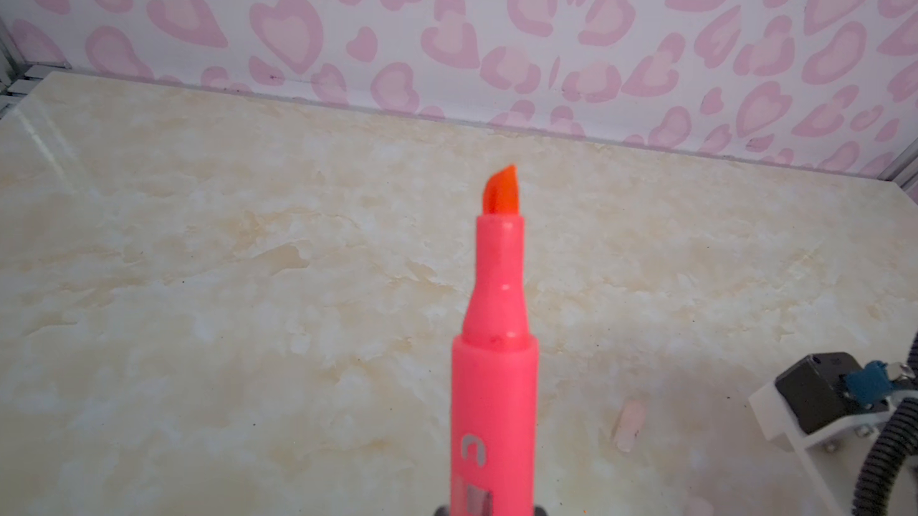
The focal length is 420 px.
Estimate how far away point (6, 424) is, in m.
0.241
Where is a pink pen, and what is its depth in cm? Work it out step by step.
Pixel: (497, 351)
Opposite edges: (451, 415), (535, 417)
Size in pixels = √((535 − 451)² + (417 − 415)²) = 84 px
Real size ≈ 1.4 cm
Depth = focal length × real size / size in pixels = 420 × 1.4 / 84 = 7.0 cm
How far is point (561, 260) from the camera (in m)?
0.407
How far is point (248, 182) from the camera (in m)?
0.390
